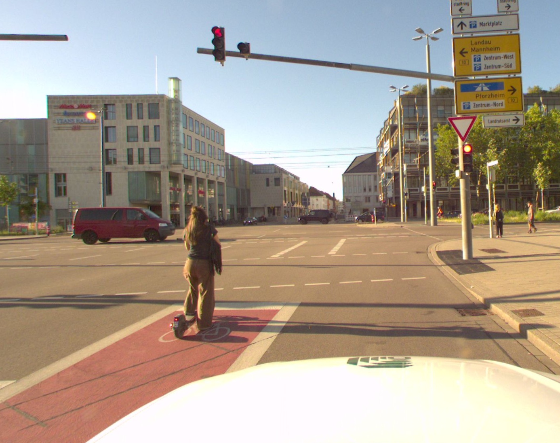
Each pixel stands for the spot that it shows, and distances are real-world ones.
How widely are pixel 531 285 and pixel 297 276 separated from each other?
16.2 ft

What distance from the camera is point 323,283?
8.07m

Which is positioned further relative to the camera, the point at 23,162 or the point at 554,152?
the point at 23,162

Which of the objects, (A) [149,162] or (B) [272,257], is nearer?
(B) [272,257]

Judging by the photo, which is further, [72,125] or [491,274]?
[72,125]

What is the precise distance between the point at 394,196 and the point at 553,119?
27176 millimetres

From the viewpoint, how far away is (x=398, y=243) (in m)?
15.7

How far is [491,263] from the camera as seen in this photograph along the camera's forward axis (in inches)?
354

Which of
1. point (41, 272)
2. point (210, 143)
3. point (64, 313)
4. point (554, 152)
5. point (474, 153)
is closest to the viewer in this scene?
point (64, 313)

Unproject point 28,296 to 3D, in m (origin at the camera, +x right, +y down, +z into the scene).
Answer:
(-4.44, 1.35, 8.63)

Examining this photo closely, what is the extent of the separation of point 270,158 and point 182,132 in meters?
40.1

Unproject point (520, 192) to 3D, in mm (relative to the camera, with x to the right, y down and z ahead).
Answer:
(40771, -4791, 59137)

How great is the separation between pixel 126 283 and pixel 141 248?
10488 millimetres

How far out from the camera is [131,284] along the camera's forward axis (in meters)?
9.31

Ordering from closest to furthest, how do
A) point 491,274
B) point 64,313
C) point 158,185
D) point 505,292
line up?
point 505,292 → point 64,313 → point 491,274 → point 158,185

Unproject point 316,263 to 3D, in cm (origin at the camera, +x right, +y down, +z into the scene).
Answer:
(112, 118, 1133)

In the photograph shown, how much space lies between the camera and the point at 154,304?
7.27 metres

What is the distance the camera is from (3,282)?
10.5m

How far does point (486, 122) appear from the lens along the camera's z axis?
9.89 metres

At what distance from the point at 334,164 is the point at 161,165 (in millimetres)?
38480

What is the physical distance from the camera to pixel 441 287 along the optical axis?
275 inches

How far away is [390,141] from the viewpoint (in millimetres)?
64104

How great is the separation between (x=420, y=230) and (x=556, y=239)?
10.00m
